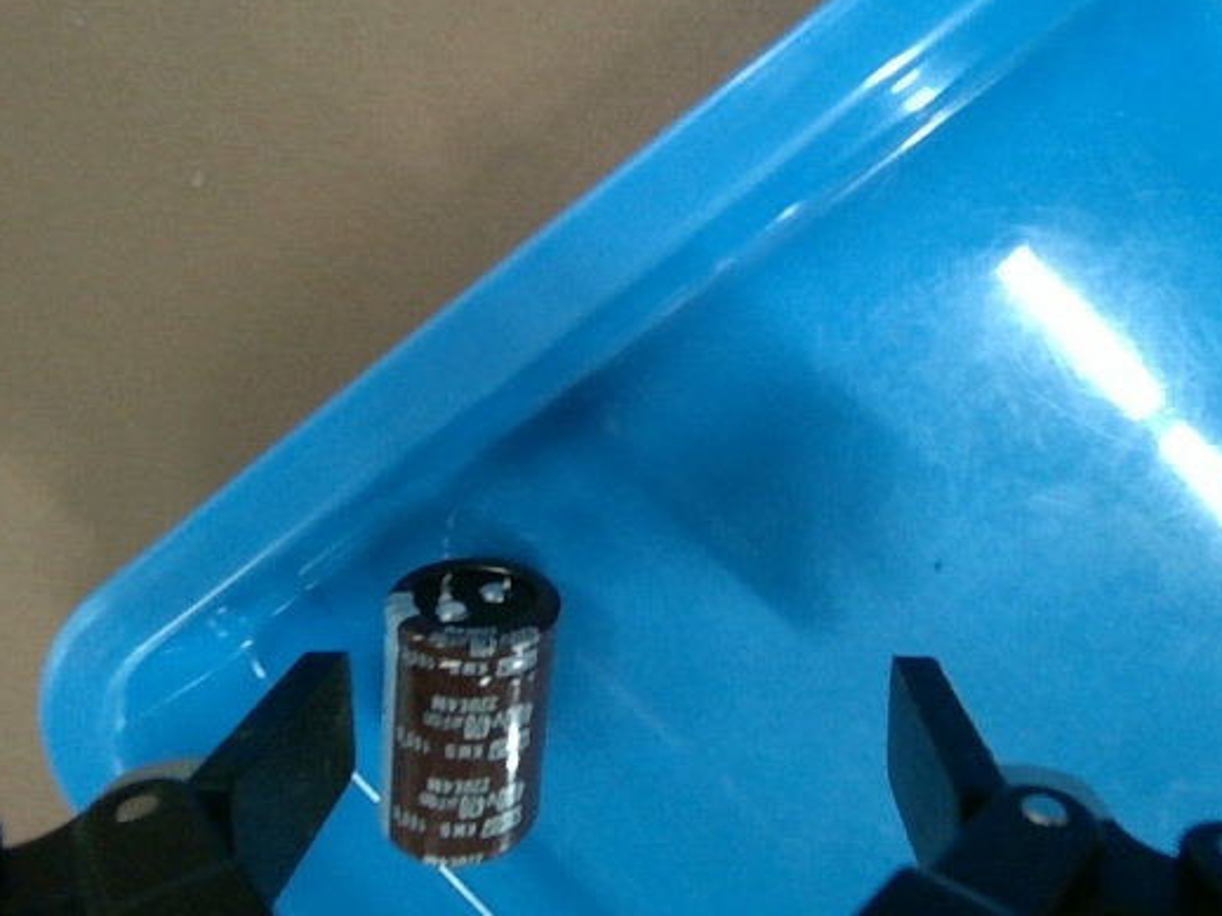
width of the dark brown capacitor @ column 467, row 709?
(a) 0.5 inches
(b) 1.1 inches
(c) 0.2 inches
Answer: (b) 1.1 inches
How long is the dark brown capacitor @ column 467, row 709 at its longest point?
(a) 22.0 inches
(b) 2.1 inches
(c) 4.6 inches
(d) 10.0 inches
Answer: (b) 2.1 inches
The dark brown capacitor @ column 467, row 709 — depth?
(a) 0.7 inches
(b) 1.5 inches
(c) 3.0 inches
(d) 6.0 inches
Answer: (d) 6.0 inches
